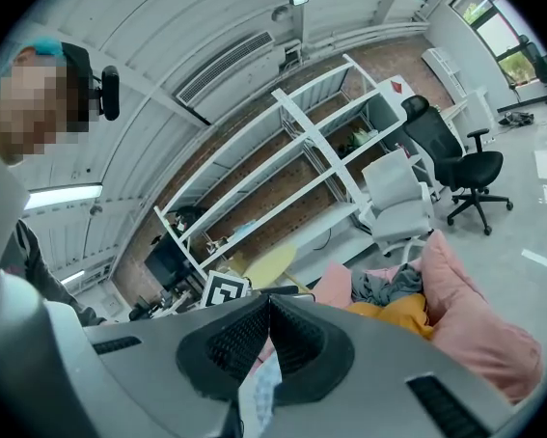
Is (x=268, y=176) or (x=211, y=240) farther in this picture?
(x=211, y=240)

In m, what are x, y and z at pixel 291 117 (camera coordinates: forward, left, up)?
(1.749, -0.247, 1.373)

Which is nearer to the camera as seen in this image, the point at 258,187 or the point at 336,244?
the point at 336,244

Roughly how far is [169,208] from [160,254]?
3.053 ft

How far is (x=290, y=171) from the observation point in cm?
198.6

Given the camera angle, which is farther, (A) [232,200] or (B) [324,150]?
(A) [232,200]

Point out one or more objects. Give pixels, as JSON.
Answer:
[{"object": "cloth", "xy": [260, 396]}]

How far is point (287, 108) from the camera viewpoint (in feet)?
4.184

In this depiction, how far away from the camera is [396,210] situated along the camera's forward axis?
1088 millimetres

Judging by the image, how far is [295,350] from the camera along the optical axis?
73mm

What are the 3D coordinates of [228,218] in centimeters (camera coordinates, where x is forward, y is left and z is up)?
(220.4, 70.4, 1.1)

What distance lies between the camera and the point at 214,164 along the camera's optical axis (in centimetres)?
154.4

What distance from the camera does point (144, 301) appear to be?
2.566m

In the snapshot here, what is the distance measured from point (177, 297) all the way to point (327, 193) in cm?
301.1

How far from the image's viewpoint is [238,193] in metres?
1.680

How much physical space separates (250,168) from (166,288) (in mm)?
2534

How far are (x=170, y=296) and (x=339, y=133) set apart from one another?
12.552ft

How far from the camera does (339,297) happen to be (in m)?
0.606
